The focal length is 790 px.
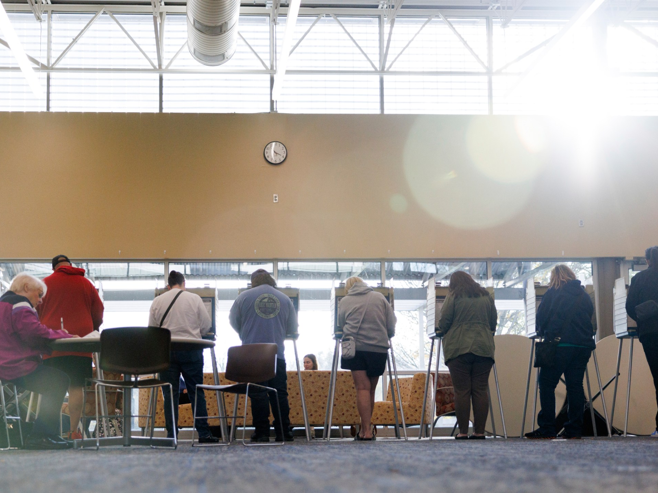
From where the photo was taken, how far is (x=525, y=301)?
8631mm

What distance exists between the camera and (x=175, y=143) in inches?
369

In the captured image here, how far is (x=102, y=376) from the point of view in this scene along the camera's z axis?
6018 millimetres

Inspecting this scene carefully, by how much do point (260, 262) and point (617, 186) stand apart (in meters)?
4.39

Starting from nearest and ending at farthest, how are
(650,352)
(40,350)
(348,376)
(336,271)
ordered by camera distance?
1. (40,350)
2. (650,352)
3. (348,376)
4. (336,271)

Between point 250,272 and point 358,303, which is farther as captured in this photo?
point 250,272

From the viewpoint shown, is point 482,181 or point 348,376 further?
point 482,181

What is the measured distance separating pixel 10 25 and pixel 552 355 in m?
6.10

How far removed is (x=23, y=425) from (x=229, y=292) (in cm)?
416

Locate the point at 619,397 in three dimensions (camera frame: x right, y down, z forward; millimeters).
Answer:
(2919, 1523, 7877)

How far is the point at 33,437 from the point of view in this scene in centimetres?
479

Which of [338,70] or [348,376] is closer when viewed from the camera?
[348,376]

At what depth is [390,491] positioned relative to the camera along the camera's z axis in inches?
77.7

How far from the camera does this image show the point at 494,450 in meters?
3.80

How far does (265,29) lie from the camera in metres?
10.5

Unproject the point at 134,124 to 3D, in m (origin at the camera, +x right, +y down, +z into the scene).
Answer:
(-2.28, -1.44, 9.40)

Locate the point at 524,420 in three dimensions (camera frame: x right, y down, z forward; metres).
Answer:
(1.59, 1.42, 6.41)

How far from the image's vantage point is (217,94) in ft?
33.8

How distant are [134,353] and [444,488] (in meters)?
3.16

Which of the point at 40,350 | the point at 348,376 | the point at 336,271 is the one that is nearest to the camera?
the point at 40,350

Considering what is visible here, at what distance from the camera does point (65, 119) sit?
9.37 metres

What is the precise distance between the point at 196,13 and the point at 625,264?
18.6 ft

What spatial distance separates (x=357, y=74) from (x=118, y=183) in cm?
342
